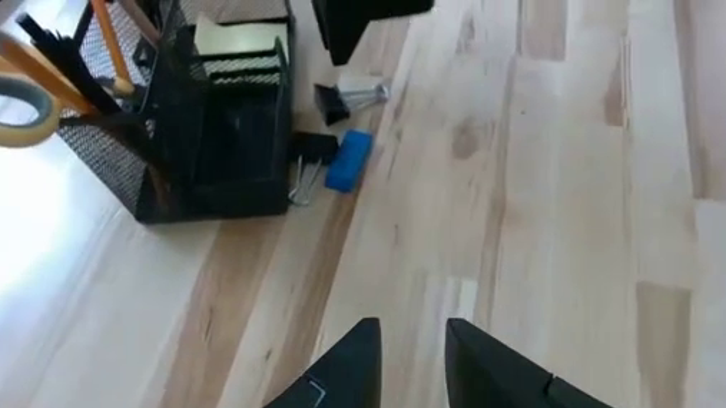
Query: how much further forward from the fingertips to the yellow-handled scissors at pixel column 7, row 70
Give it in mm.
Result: roughly 121 millimetres
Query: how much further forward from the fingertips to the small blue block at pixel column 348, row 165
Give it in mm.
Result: roughly 235 millimetres
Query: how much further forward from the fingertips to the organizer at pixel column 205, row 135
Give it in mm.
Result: roughly 233 millimetres
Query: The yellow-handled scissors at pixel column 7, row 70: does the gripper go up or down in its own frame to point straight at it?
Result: up
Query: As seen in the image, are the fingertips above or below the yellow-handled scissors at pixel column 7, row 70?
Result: below
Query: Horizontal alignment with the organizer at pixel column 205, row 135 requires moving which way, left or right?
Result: left
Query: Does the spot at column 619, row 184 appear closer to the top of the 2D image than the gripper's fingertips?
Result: yes
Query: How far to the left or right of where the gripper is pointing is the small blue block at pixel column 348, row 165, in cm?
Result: 3.2 centimetres left
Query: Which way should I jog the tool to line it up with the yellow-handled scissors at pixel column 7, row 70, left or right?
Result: left
